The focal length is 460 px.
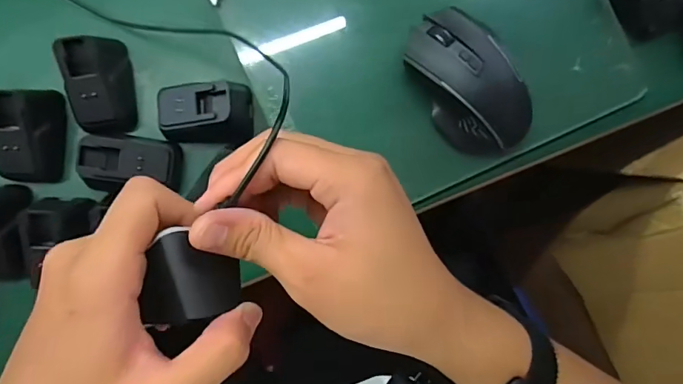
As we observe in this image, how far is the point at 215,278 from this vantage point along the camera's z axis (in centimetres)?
21.9

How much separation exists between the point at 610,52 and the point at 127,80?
39.4cm

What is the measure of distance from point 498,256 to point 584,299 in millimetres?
220

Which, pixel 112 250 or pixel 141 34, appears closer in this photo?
pixel 112 250

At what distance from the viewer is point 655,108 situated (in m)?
0.39

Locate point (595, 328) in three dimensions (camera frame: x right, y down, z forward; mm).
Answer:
(316, 170, 562)

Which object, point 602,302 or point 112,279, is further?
point 602,302

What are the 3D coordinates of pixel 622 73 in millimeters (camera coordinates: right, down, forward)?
(236, -100, 383)

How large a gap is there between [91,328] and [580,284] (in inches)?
21.62

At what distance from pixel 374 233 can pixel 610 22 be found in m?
0.33

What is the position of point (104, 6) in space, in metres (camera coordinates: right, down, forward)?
(-0.189, -0.148, 0.377)

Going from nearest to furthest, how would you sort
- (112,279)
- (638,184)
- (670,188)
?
(112,279), (670,188), (638,184)

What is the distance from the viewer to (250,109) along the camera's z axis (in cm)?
37.1

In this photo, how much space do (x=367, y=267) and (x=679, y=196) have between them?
38.4 cm

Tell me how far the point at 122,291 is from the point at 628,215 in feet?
1.63

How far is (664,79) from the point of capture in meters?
0.38

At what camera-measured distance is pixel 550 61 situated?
15.35 inches

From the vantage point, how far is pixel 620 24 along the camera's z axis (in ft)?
1.27

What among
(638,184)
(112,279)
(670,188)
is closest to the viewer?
(112,279)

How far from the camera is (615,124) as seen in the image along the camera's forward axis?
39.1 cm

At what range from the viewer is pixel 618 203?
50.5cm

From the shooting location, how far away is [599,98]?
38.3 cm
